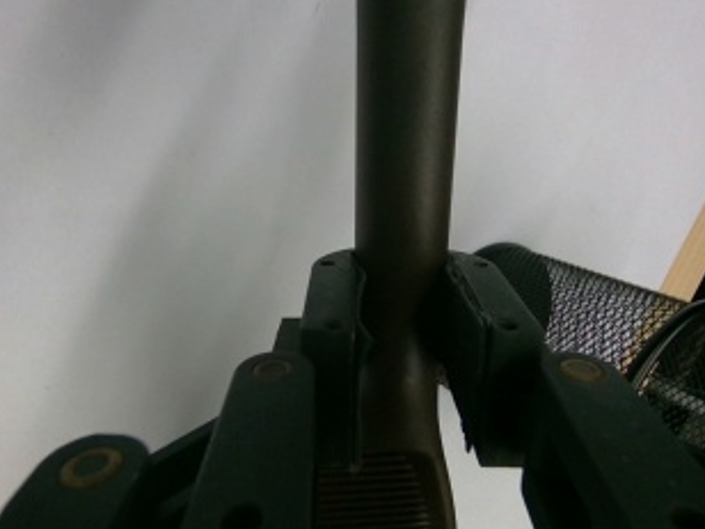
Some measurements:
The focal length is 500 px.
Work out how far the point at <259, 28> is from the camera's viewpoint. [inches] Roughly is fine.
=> 6 inches
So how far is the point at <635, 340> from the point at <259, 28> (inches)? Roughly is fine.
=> 7 inches
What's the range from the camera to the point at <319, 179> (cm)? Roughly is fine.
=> 19 centimeters
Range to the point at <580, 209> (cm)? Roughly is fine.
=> 27 centimeters
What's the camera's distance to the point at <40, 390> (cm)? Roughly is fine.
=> 16 centimeters
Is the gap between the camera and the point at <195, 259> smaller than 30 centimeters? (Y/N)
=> Y
